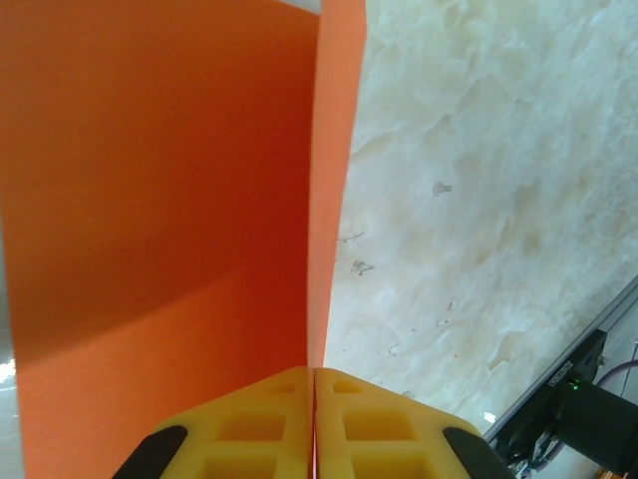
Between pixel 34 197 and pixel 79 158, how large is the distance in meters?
0.012

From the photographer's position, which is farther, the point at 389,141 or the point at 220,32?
the point at 389,141

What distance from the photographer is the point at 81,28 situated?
0.264 ft

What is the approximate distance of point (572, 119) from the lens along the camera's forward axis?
235 millimetres

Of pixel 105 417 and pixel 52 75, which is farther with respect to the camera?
pixel 105 417

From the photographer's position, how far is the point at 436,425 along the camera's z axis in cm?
6.4

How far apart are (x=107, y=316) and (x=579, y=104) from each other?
0.275 metres

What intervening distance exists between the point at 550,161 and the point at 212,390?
0.227 metres

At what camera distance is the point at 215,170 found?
0.107m

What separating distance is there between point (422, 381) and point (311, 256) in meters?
0.121

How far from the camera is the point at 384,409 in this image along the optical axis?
7.0 cm

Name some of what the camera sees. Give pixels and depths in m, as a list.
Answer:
- paper (160, 200): 0.101 m

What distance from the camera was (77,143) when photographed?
0.086 meters

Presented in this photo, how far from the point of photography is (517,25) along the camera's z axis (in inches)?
6.83

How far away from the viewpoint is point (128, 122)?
0.298 feet

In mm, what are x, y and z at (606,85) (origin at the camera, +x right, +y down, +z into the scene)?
(192, -103, 253)

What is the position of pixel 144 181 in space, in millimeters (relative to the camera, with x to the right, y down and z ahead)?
(-42, -15, 97)

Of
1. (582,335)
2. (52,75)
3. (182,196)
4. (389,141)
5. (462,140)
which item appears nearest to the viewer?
(52,75)
